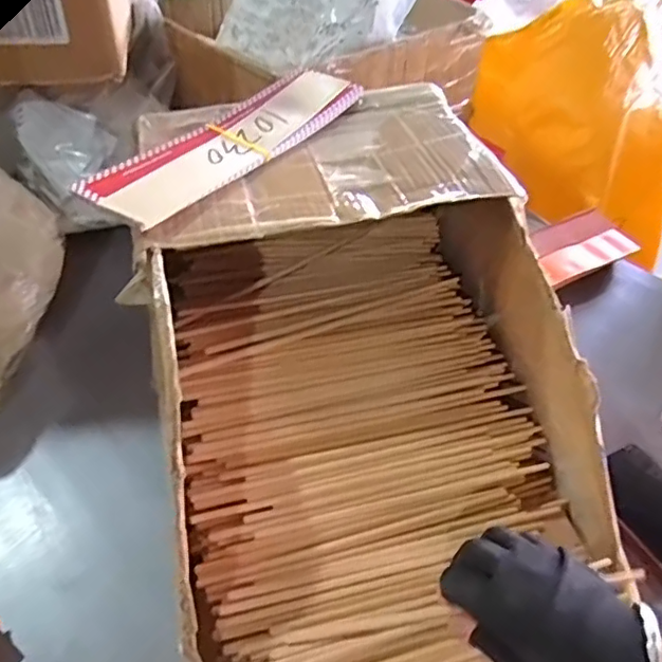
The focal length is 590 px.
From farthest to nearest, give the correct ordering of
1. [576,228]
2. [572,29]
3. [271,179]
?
[572,29]
[576,228]
[271,179]

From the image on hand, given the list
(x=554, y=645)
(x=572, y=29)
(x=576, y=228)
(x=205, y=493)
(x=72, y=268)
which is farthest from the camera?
(x=572, y=29)

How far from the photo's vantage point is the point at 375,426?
465 mm

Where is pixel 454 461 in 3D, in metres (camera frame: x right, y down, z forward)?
(0.098, 0.104, 0.466)

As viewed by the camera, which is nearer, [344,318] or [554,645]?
[554,645]

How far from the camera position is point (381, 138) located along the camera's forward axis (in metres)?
0.51

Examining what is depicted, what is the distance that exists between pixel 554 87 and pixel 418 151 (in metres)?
0.58

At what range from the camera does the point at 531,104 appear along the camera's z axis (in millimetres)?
952

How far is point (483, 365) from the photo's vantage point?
511 mm

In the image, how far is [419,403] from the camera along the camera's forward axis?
0.48 m

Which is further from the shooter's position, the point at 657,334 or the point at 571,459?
the point at 657,334

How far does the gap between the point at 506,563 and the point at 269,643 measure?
6.13 inches

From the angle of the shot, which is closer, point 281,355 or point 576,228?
point 281,355

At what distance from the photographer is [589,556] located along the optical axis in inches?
17.56

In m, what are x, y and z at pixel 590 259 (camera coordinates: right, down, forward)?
(0.317, -0.087, 0.718)

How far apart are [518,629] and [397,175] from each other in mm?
325

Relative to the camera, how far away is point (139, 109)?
0.71 meters

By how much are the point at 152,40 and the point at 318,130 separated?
330 mm

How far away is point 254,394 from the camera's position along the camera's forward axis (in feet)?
1.47

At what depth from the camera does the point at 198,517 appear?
16.24 inches

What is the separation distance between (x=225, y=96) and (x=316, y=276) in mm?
270

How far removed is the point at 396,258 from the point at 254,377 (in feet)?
0.64

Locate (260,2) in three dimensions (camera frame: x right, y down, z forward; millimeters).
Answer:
(-94, -438, 784)
